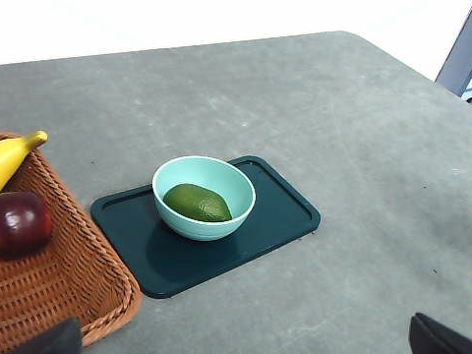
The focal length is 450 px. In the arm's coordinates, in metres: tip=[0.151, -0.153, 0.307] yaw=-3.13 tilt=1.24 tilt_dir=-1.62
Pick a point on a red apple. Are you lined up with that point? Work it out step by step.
Red apple: pixel (16, 219)
Going straight down, the gripper lands: below the image
Offset right in the image ≈ -0.185 m
Offset up in the image ≈ 0.248 m
Image right, in the arm's axes = (cos(yaw), sin(yaw)) = (cos(-3.13), sin(-3.13)) = (-1.000, -0.012)
Image up, in the arm's axes = (-sin(yaw), cos(yaw)) = (0.012, -1.000)
Move = offset right × image right + offset up × image up = -0.185 × (-1.000, -0.012) + 0.248 × (0.012, -1.000) = (0.188, -0.246) m
Target = tip + move = (0.151, -0.153) + (0.188, -0.246) = (0.339, -0.399) m
Distance to move = √(0.188² + (-0.246)²) = 0.310 m
Lined up (within 0.02 m)? 0.310 ≥ 0.02, so no
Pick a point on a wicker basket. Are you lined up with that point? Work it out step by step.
Wicker basket: pixel (77, 276)
Going straight down, the gripper lands: below the image
Offset right in the image ≈ -0.126 m
Offset up in the image ≈ 0.227 m
Image right, in the arm's axes = (cos(yaw), sin(yaw)) = (cos(-3.13), sin(-3.13)) = (-1.000, -0.012)
Image up, in the arm's axes = (-sin(yaw), cos(yaw)) = (0.012, -1.000)
Move = offset right × image right + offset up × image up = -0.126 × (-1.000, -0.012) + 0.227 × (0.012, -1.000) = (0.129, -0.225) m
Target = tip + move = (0.151, -0.153) + (0.129, -0.225) = (0.280, -0.378) m
Distance to move = √(0.129² + (-0.225)²) = 0.259 m
Lined up (within 0.02 m)? 0.259 ≥ 0.02, so no
